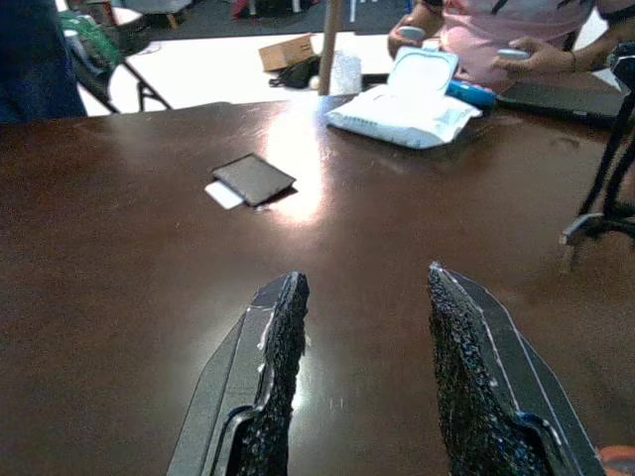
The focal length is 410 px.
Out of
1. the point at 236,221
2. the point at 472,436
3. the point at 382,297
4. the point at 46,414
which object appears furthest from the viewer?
the point at 236,221

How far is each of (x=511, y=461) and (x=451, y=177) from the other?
1.227 ft

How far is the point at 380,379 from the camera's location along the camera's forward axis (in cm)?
24.2

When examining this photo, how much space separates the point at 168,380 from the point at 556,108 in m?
0.513

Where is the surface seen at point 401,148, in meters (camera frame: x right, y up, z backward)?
(0.091, 0.098, -0.455)

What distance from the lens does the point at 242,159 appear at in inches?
17.40

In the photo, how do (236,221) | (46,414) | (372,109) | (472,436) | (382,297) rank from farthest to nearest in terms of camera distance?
(372,109) > (236,221) > (382,297) > (46,414) > (472,436)

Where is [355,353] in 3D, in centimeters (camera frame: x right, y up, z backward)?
(2.2, -7.6, -25.6)

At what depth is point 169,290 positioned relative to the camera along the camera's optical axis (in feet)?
0.986

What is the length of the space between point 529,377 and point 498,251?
27.9 centimetres

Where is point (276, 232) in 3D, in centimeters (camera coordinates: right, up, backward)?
(-3.9, 0.2, -35.1)

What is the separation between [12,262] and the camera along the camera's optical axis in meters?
0.325

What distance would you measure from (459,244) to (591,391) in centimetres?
13.8

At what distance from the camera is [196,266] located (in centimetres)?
32.0

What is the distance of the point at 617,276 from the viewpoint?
0.295 metres

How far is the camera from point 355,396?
0.766ft

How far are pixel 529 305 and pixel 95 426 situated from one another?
28.3cm

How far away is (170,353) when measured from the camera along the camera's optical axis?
0.258m

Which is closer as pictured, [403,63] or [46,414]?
[46,414]

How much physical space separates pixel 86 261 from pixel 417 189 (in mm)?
301

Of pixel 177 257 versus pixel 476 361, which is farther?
pixel 177 257

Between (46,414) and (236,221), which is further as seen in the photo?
(236,221)

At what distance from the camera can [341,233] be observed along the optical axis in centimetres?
35.0
